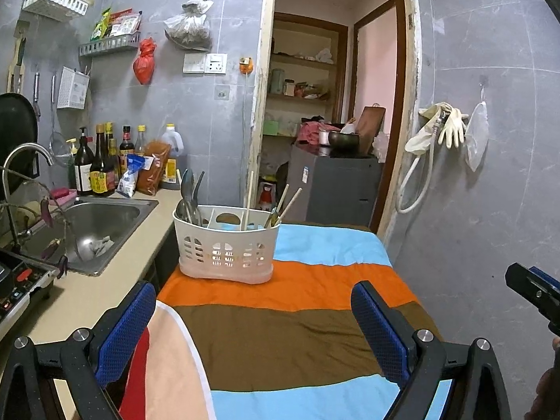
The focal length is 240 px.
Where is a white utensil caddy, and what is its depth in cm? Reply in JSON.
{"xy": [227, 243], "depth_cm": 40.8}
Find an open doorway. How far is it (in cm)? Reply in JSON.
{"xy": [333, 98], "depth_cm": 203.4}
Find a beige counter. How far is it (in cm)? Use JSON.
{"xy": [106, 288], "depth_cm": 38.2}
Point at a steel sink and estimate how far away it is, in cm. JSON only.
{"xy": [98, 233], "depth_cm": 77.1}
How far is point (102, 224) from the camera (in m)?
0.769
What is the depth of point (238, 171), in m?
1.004
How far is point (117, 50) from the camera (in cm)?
73.1
